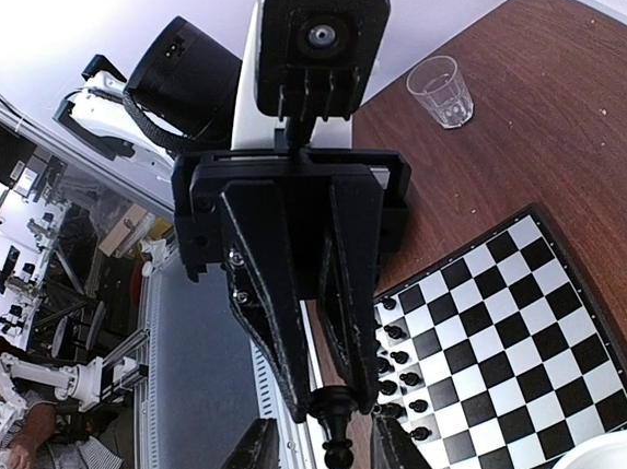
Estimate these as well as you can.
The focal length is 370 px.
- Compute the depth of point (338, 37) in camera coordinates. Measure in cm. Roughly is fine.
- 10 cm.
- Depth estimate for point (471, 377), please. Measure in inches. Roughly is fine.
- 14 in.
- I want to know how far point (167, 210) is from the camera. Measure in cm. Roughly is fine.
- 88 cm.
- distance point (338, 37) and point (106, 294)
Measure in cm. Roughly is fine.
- 426 cm.
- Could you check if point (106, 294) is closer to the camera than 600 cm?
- Yep.
